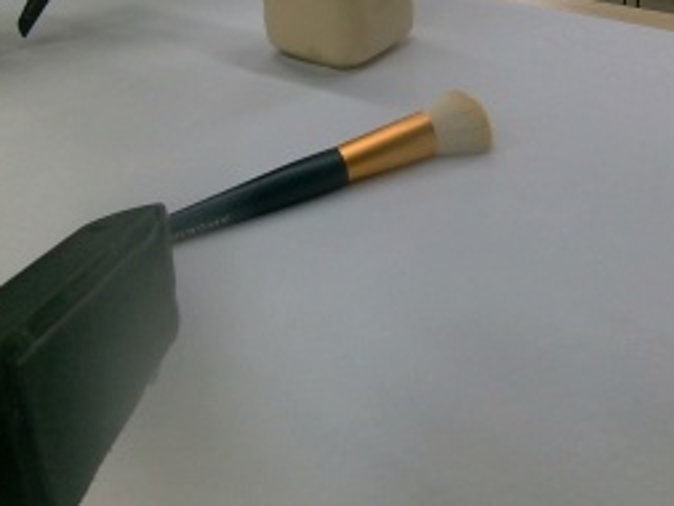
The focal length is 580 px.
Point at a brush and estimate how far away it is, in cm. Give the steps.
Pixel: (443, 129)
Opposite edges: (208, 197), (487, 115)
Apparent span = √((487 - 208)² + (197 - 115)²) = 291 px
True span ≈ 13.0 cm
Depth = focal length · true span / apparent span = 580 · 13.0 / 291 = 25.9 cm
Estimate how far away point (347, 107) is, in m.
0.326
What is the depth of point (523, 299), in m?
0.204
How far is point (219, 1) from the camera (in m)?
0.495
